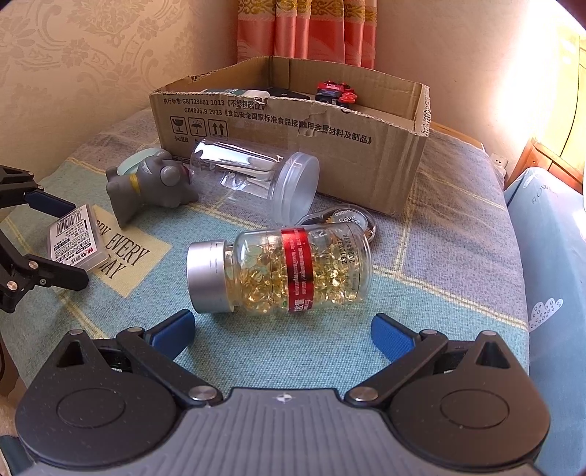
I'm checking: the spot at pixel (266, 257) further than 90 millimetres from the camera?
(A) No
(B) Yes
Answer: B
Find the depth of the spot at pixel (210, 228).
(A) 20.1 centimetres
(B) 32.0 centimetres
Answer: A
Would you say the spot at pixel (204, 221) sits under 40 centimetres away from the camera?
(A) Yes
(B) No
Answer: A
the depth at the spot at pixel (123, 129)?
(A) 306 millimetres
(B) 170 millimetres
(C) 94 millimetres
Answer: A
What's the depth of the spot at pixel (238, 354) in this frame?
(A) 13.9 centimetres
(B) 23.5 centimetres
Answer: A
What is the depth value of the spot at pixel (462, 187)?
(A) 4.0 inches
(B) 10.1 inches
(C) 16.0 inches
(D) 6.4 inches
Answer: B
